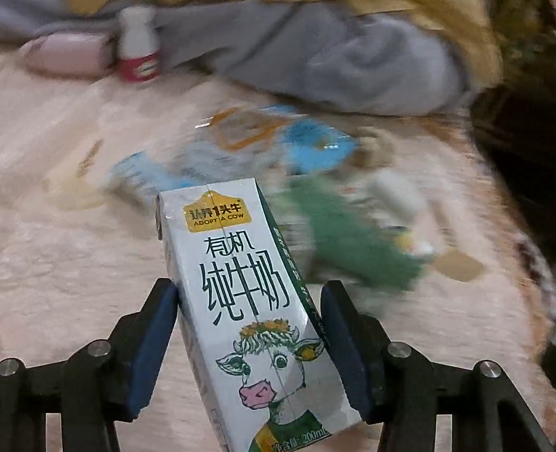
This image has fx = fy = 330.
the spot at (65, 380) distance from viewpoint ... 6.0 cm.
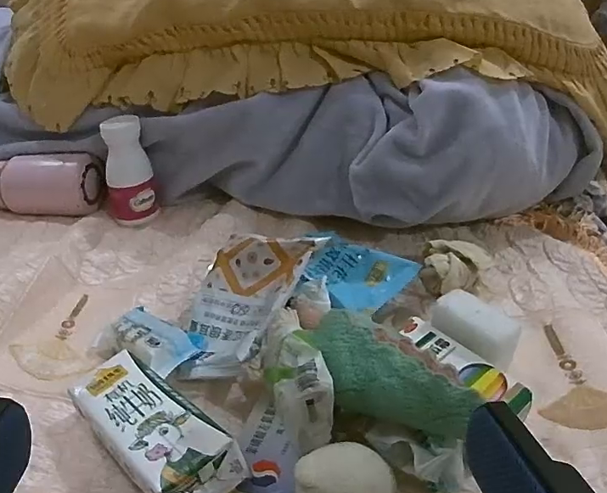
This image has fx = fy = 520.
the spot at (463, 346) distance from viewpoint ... 32.8 cm.
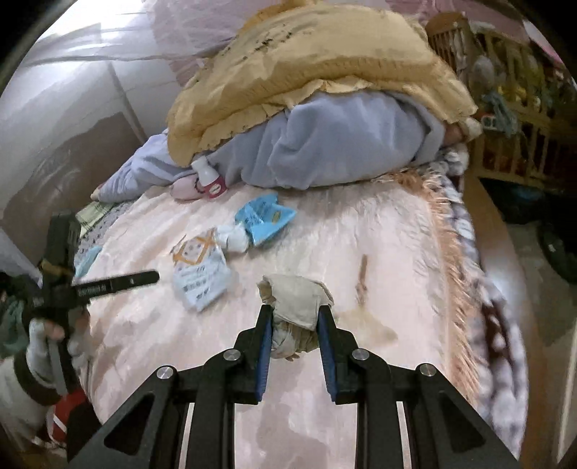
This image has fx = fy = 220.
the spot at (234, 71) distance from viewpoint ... 30.4 cm.
